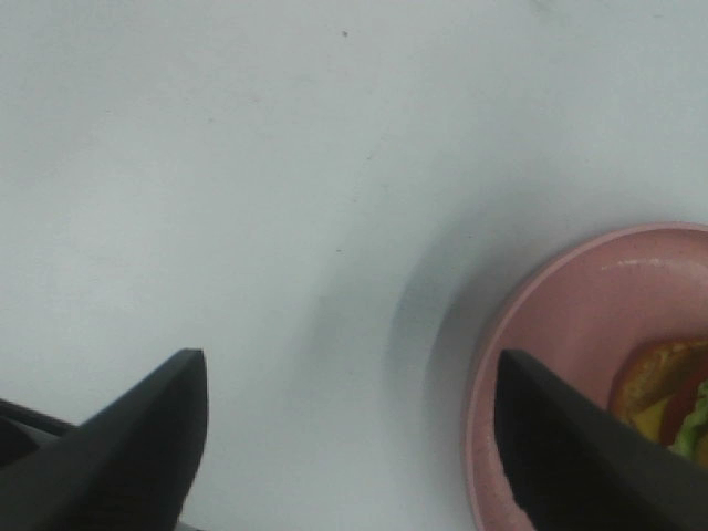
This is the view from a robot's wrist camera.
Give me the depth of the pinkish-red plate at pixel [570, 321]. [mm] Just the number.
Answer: 270
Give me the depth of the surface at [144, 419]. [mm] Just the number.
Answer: 86
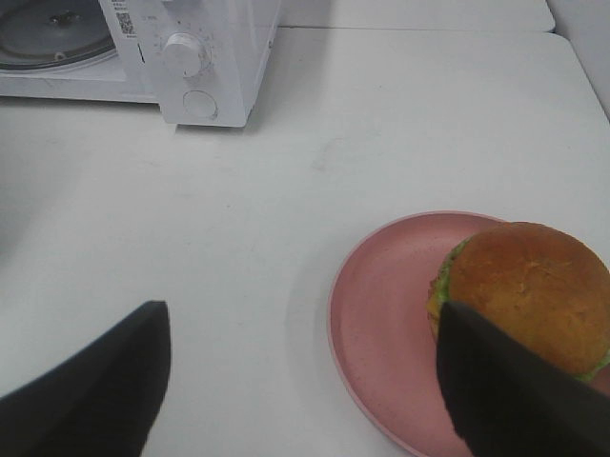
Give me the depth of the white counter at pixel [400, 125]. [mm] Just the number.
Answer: 537
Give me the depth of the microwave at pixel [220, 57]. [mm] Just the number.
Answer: 459
